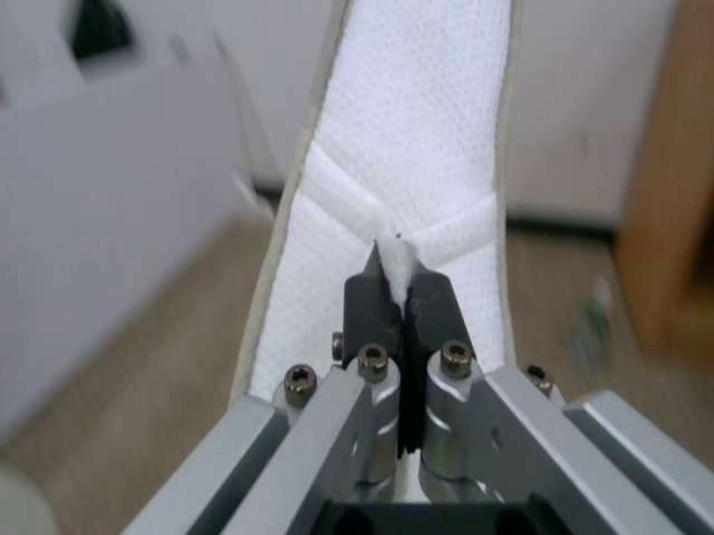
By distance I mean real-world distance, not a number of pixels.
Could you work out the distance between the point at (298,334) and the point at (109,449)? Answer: 71.6 cm
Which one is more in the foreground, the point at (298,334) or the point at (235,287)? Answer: The point at (298,334)
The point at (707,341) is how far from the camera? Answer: 62.2 cm
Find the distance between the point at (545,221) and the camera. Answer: 95.6 cm
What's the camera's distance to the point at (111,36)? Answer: 121.1 cm
